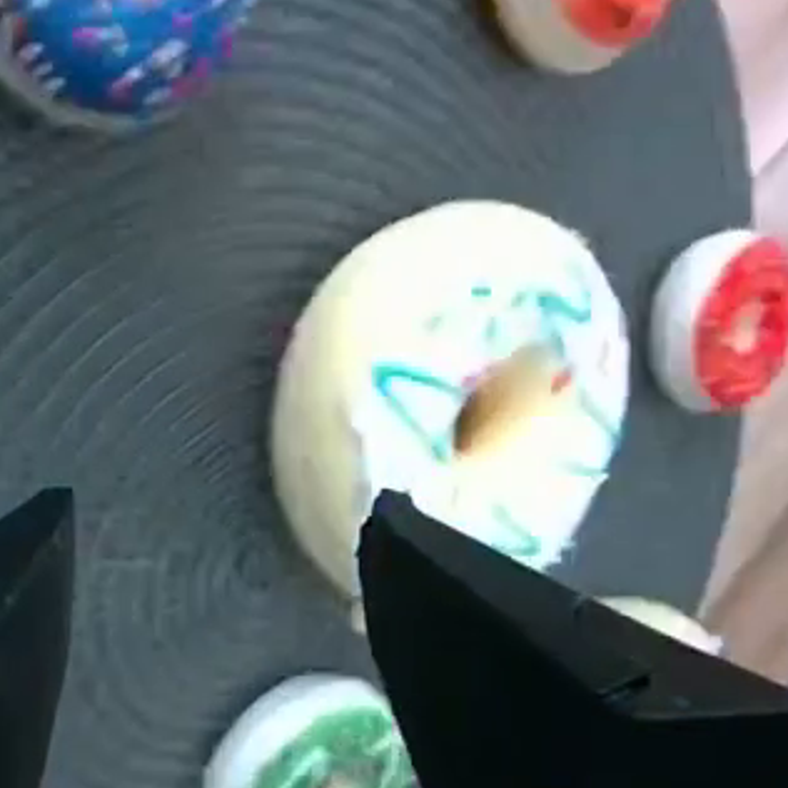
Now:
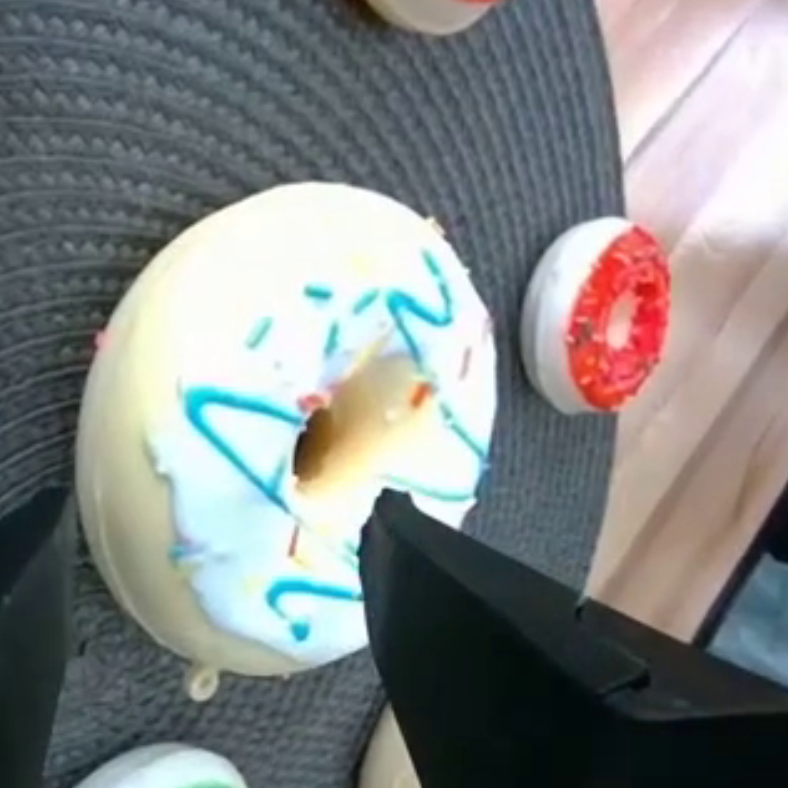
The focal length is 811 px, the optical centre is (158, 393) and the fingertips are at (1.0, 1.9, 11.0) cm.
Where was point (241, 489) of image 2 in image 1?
[415, 452]
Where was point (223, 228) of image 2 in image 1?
[395, 237]
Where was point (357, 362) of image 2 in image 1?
[512, 350]
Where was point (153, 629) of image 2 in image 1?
[331, 569]
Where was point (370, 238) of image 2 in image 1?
[520, 246]
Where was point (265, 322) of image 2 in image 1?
[438, 313]
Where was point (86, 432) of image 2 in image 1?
[281, 401]
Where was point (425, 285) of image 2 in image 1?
[569, 286]
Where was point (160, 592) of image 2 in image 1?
[343, 531]
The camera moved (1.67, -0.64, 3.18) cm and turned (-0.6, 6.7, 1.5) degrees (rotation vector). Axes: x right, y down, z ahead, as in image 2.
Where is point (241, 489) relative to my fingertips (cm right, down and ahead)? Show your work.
Same point in image 1: (415, 452)
Lens distortion: small
With the camera's turn undone = (415, 452) rotated by (0.6, -6.7, -1.5) degrees = (315, 437)
Parallax in x = 315 − 241 = 74 px
Pixels from centre = 315 − 158 = 157 px
Depth = (focal length × move right − pixels from centre × move ahead) ÷ parallax = (811 × 1.67 − 157 × 3.18) ÷ 74 = (1354.37 − 499.26) ÷ 74 = 855.11 ÷ 74 = 11.6 cm
Right of the camera = (x − centre x) × depth ÷ focal length = (241 − 158) × 11.6 ÷ 811 = 1.2 cm
Down from the camera = (y − centre y) × depth ÷ focal length = (489 − 393) × 11.6 ÷ 811 = 1.4 cm
From the fingertips = (right, down, depth) − fingertips = (1.2, 1.4, 11.6) − (1.0, 1.9, 11.0) = (0.2, -0.5, 0.6) cm
Between the fingers? maybe
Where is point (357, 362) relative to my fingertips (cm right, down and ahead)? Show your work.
Same point in image 1: (512, 350)
Lens distortion: small
With the camera's turn undone = (512, 350) rotated by (0.6, -6.7, -1.5) degrees = (403, 336)
Parallax in x = 403 − 357 = 46 px
Pixels from centre = 403 − 158 = 245 px
Depth = (focal length × move right − pixels from centre × move ahead) ÷ parallax = (811 × 1.67 − 245 × 3.18) ÷ 46 = (1354.37 − 779.1) ÷ 46 = 575.27 ÷ 46 = 12.5 cm
Right of the camera = (x − centre x) × depth ÷ focal length = (357 − 158) × 12.5 ÷ 811 = 3.1 cm
Down from the camera = (y − centre y) × depth ÷ focal length = (362 − 393) × 12.5 ÷ 811 = -0.5 cm
From the fingertips = (right, down, depth) − fingertips = (3.1, -0.5, 12.5) − (1.0, 1.9, 11.0) = (2.1, -2.4, 1.5) cm
Between the fingers? no
